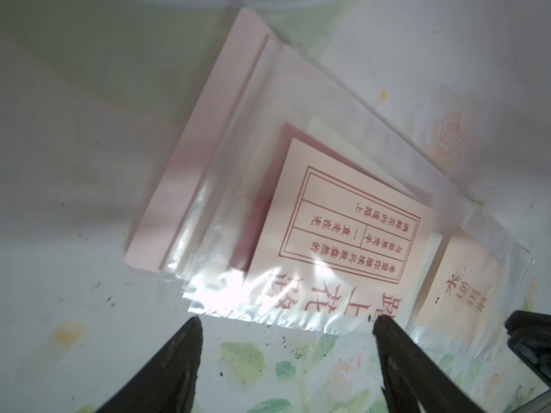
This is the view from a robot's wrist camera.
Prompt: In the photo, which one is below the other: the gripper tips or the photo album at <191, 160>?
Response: In the photo, the gripper tips are below the photo album at <191, 160>.

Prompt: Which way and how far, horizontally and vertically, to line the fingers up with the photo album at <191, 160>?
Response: Just 5.6 cm left and 4.8 cm up.

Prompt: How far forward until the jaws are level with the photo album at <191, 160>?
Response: Around 6.1 cm forward.

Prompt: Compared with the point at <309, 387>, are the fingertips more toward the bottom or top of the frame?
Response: The fingertips are closer to the top edge than the point at <309, 387>.

